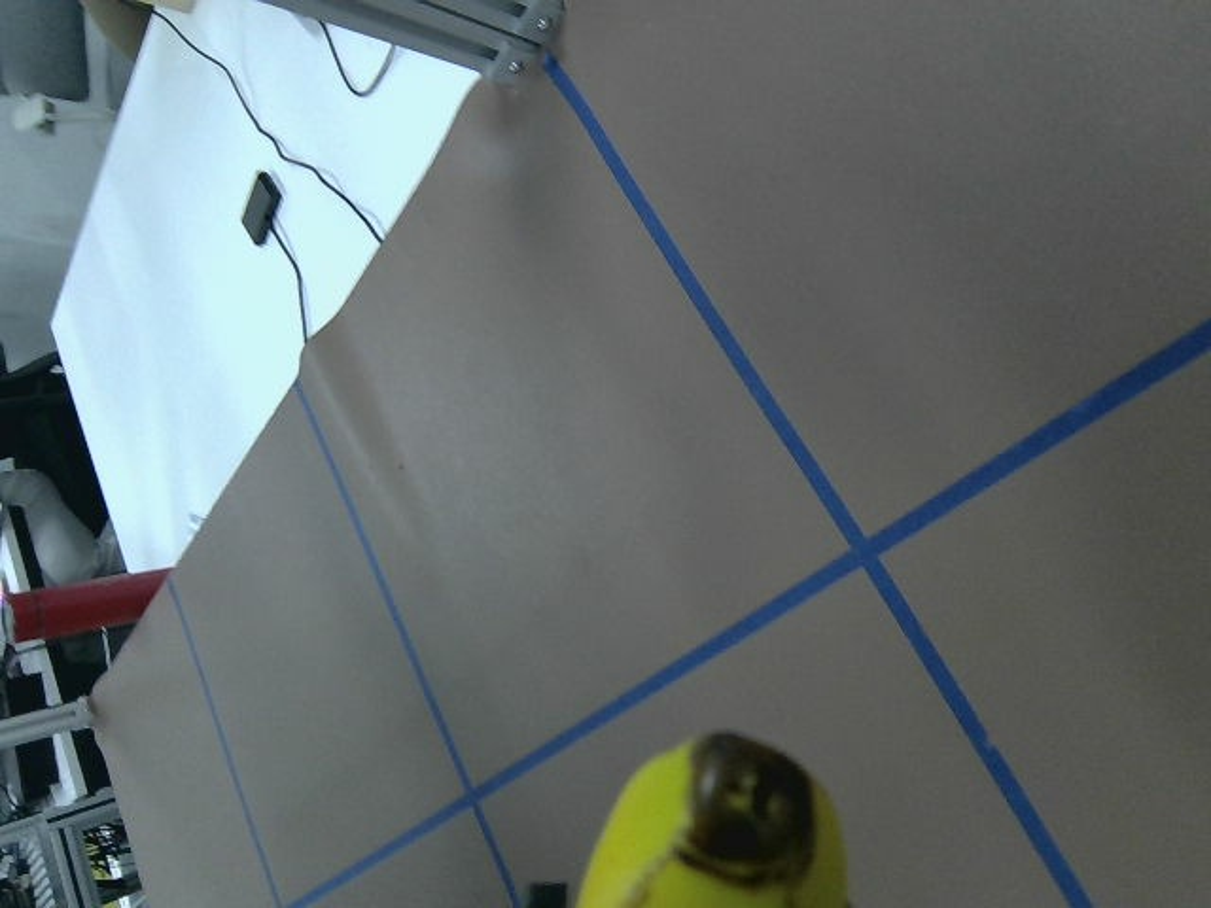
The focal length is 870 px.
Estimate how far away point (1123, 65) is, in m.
0.354
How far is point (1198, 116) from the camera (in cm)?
33.9
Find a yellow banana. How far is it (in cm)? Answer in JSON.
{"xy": [721, 823], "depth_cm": 13.6}
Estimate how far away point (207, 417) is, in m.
1.174
